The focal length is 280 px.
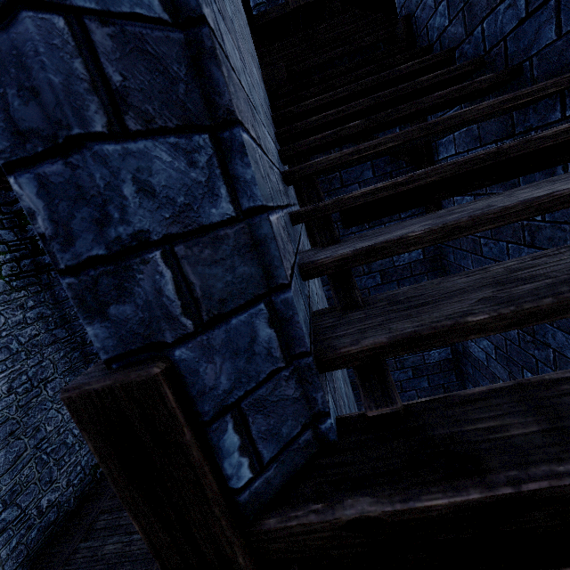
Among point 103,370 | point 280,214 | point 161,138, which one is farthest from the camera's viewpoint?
point 280,214

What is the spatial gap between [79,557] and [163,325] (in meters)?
10.9

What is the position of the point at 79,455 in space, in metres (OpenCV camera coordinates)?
(-6.80, 5.65, 9.45)

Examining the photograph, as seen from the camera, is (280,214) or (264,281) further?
(280,214)

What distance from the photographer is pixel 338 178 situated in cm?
339

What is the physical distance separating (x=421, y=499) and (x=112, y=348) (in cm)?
71

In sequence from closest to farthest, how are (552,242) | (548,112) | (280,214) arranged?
1. (280,214)
2. (548,112)
3. (552,242)

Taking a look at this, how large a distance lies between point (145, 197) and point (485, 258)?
2.93 meters

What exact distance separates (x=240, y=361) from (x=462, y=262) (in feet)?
10.3

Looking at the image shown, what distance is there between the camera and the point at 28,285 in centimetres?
931

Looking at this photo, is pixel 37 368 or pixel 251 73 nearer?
pixel 251 73

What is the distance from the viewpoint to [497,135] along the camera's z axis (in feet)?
6.61

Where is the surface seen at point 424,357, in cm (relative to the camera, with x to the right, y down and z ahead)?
(193, 100, 394)

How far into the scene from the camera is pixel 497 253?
2389 mm

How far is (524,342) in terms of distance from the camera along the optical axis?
2.36 meters

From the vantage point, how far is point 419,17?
101 inches

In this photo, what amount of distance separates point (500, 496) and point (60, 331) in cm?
1251

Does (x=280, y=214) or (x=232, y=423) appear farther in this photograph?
(x=280, y=214)

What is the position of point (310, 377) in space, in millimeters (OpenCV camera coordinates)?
(67, 242, 748)

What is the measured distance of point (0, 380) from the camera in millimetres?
7898

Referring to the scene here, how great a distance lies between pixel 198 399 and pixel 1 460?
35.7 feet

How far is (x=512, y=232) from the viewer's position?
213cm

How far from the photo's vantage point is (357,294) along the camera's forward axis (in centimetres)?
103
